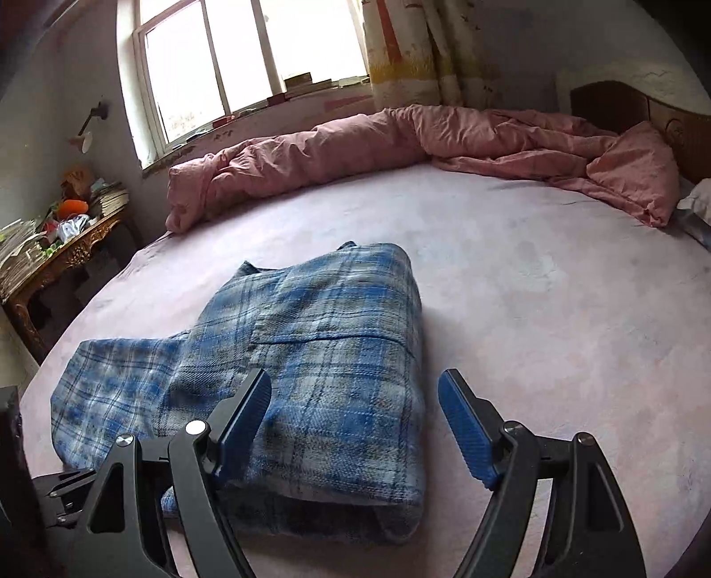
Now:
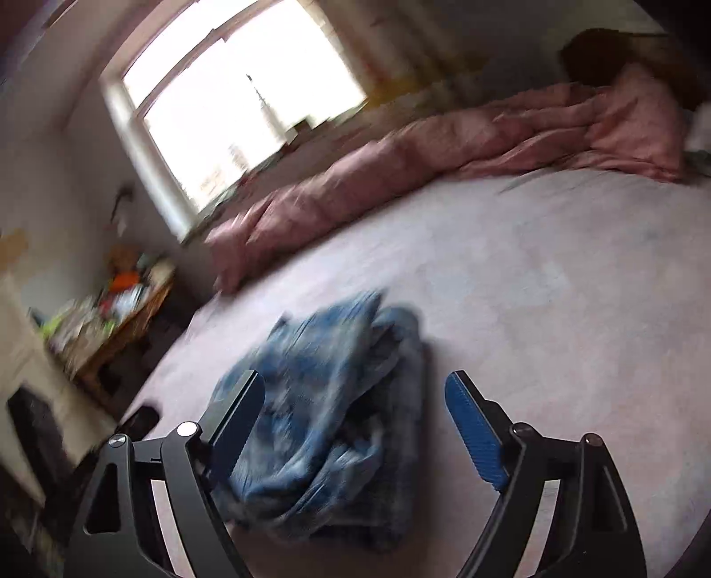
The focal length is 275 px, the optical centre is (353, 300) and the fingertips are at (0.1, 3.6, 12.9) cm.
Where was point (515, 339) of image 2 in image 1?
[517, 318]
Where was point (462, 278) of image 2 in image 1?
[457, 252]
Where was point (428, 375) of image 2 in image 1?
[427, 340]
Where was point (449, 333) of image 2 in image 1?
[446, 300]
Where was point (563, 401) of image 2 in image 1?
[569, 381]
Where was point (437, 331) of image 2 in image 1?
[434, 297]
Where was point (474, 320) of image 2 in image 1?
[472, 292]
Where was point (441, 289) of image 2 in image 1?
[434, 257]
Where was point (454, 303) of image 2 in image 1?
[449, 273]
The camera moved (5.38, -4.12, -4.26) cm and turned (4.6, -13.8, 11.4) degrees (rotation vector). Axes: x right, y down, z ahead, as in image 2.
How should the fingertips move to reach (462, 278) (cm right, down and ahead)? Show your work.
Match in image 1: (457, 252)
Lens distortion: small
With the camera's turn undone = (457, 252) rotated by (-4.6, 13.8, -11.4) degrees = (528, 241)
Disparity in x = 528 − 462 = 66 px
Pixels from centre = 528 − 353 = 175 px
Depth = (focal length × move right − pixels from centre × move ahead) / disparity = (275 × 5.38 − 175 × (-4.26)) / 66 = (1479.5 − (-745.5)) / 66 = 2225 / 66 = 33.7 cm
Right of the camera ≈ 14.3 cm
Down from the camera ≈ -2.9 cm
From the fingertips = (right, down, depth) − fingertips = (14.3, -2.9, 33.7) − (0.1, 3.6, 12.9) = (14.2, -6.5, 20.8) cm
Between the fingers? no
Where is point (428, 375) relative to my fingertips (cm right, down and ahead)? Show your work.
Match in image 1: (427, 340)
Lens distortion: small
With the camera's turn undone = (427, 340) rotated by (-4.6, 13.8, -11.4) degrees = (516, 344)
Disparity in x = 516 − 428 = 88 px
Pixels from centre = 516 − 353 = 163 px
Depth = (focal length × move right − pixels from centre × move ahead) / disparity = (275 × 5.38 − 163 × (-4.26)) / 88 = (1479.5 − (-694.38)) / 88 = 2173.88 / 88 = 24.7 cm
Right of the camera ≈ 7.1 cm
Down from the camera ≈ 7.1 cm
From the fingertips = (right, down, depth) − fingertips = (7.1, 7.1, 24.7) − (0.1, 3.6, 12.9) = (7.0, 3.5, 11.8) cm
Between the fingers? no
